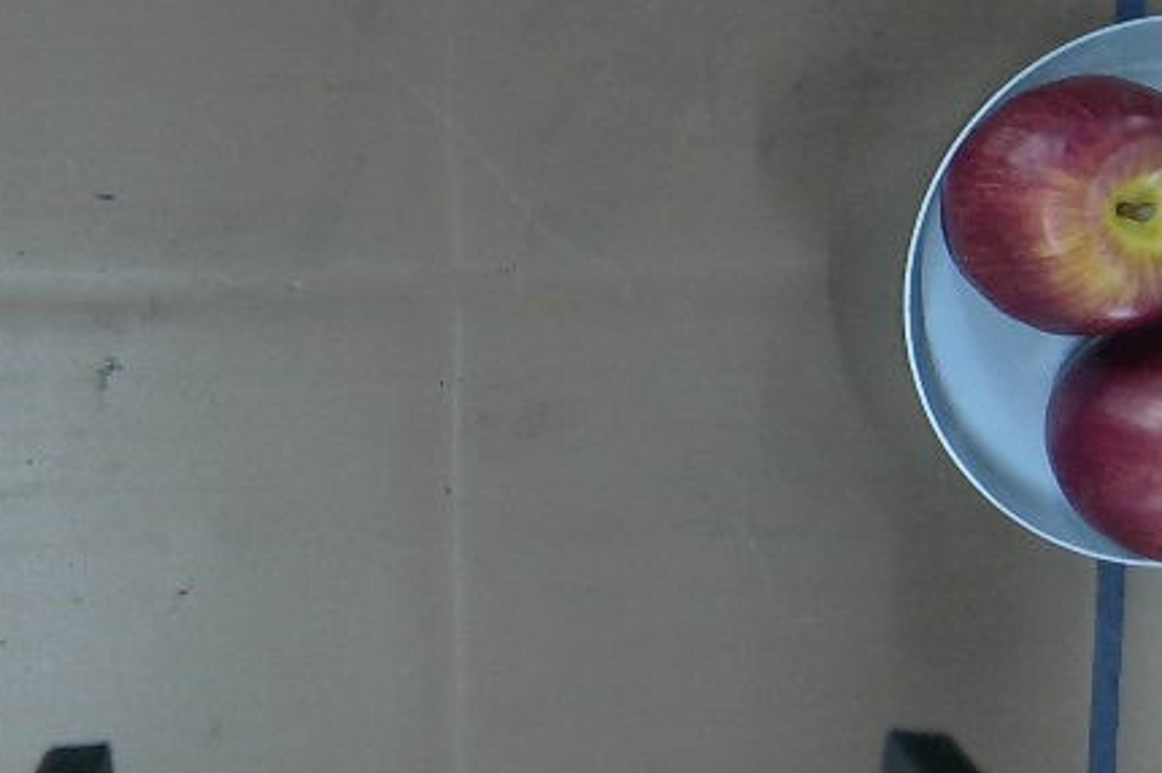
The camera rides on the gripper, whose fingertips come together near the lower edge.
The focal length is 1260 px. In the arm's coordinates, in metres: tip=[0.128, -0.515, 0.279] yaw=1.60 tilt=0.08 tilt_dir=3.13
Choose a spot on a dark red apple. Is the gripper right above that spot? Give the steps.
Dark red apple: at (1090, 193)
Spot straight below the gripper: (436, 466)
Error right in the picture: about 0.188 m
Error up in the picture: about 0.087 m
Picture right, in the arm's axes = (cos(yaw), sin(yaw)) = (cos(1.60), sin(1.60)) = (-0.029, 1.000)
Picture up, in the arm's axes = (-sin(yaw), cos(yaw)) = (-1.000, -0.029)
Move = error right * picture right + error up * picture up = 0.188 * (-0.029, 1.000) + 0.087 * (-1.000, -0.029) = (-0.092, 0.185) m
Goal = tip + move = (0.128, -0.515) + (-0.092, 0.185) = (0.036, -0.330) m
Distance to move = sqrt((-0.092)^2 + 0.185^2) = 0.207 m
Lined up (within 0.02 m)? 0.207 >= 0.02, so no
